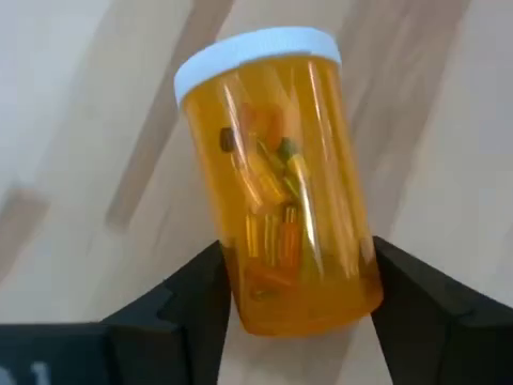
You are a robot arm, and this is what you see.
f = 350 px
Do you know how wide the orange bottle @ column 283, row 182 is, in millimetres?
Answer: About 37 millimetres.
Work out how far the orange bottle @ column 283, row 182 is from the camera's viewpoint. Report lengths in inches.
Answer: About 3.2 inches.
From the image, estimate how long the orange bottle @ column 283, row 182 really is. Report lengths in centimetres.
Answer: About 7.2 centimetres.
